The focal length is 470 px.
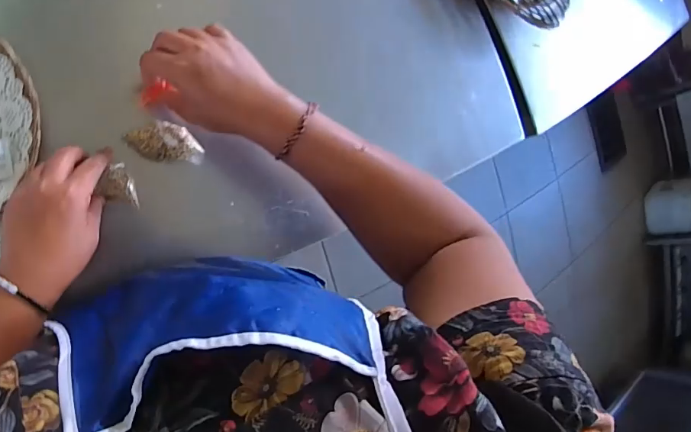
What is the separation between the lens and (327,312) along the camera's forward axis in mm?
258

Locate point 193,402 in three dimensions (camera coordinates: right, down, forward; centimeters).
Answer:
(-7.0, 9.7, 22.0)

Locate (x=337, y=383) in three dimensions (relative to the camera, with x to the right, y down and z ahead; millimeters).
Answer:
(1, 82, 224)

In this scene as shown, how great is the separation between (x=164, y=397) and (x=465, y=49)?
1.834 ft

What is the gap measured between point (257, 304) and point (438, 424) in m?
0.11

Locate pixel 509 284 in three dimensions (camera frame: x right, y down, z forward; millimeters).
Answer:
(117, 49, 313)

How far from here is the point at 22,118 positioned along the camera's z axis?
1.111 feet

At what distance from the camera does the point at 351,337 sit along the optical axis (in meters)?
0.24

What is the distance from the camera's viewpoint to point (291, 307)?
244mm

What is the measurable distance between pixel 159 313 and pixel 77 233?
119mm

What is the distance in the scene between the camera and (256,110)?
1.189 feet

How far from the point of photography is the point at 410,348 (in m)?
0.25

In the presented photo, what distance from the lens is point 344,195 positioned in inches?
15.19

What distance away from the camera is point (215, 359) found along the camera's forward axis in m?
0.24

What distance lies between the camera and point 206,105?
36.2 centimetres
